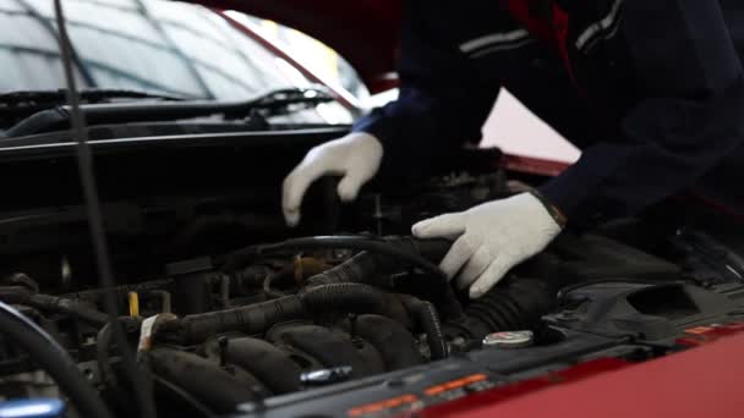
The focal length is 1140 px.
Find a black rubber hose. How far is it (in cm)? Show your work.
Pixel: (372, 246)
Edges: (228, 256), (446, 275)
Size in the image = √((446 - 228)² + (275 - 256)²) = 219 px
Physical size ≈ 29.5 cm
Distance from the camera = focal length × physical size / size in the image = 1140 × 29.5 / 219 = 153.6 cm
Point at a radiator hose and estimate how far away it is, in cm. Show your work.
Pixel: (275, 311)
Edges: (160, 330), (383, 293)
Size in the image = √((383 - 160)² + (330 - 293)²) = 226 px
Physical size ≈ 28.1 cm
Distance from the camera = focal length × physical size / size in the image = 1140 × 28.1 / 226 = 141.7 cm
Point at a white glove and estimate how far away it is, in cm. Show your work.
Pixel: (491, 238)
Edges: (442, 260), (553, 219)
Size in the image = √((553 - 442)² + (260 - 219)²) = 118 px
Physical size ≈ 17.2 cm
Distance from the camera = focal length × physical size / size in the image = 1140 × 17.2 / 118 = 166.2 cm
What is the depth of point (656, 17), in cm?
165.8
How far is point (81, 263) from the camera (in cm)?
162.2
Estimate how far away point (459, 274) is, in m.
1.663
